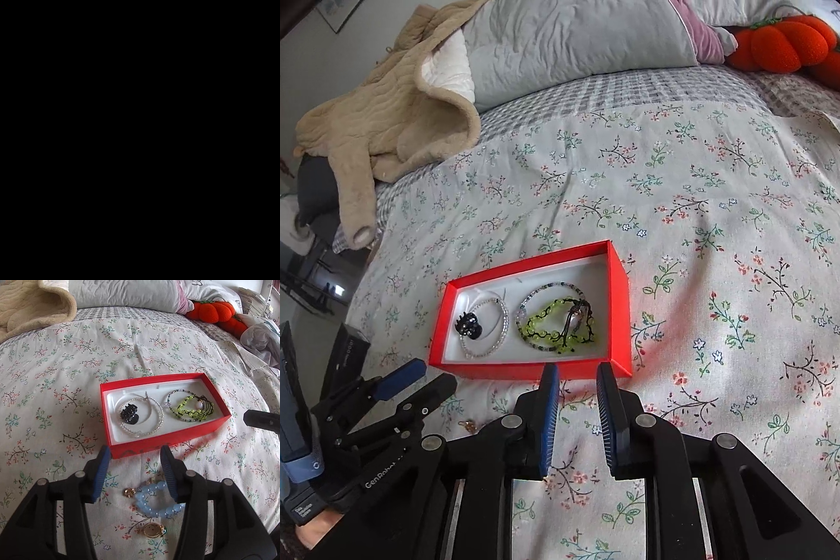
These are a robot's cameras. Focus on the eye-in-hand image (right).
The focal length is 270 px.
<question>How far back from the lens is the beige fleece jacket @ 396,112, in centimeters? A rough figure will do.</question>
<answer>68</answer>
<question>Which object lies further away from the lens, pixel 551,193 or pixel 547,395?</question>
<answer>pixel 551,193</answer>
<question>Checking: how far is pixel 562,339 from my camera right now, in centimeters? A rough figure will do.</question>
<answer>19</answer>
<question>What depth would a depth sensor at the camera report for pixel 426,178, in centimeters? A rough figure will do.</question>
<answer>53</answer>
